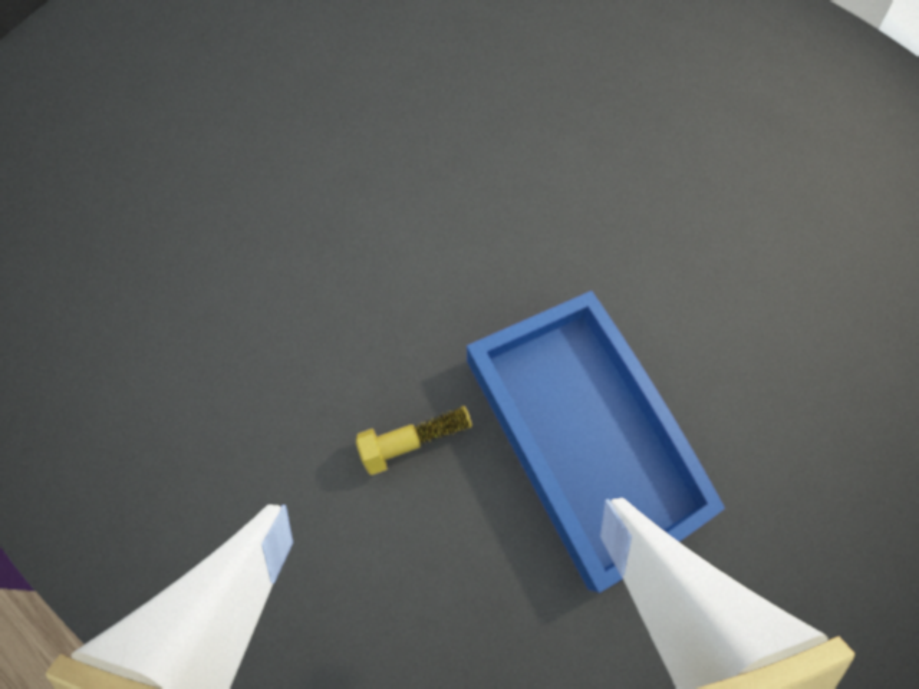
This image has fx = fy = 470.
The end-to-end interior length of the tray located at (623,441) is 99 millimetres.
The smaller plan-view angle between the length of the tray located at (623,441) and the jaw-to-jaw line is 66 degrees.
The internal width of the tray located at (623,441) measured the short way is 51 millimetres.
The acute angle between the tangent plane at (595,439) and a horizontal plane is 0 degrees.
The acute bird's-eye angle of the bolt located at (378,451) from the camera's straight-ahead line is 69 degrees.
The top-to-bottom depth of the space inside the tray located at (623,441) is 11 millimetres.
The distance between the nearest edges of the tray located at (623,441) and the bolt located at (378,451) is 11 millimetres.
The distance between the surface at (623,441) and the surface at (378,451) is 100 millimetres.
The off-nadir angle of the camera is 25 degrees.
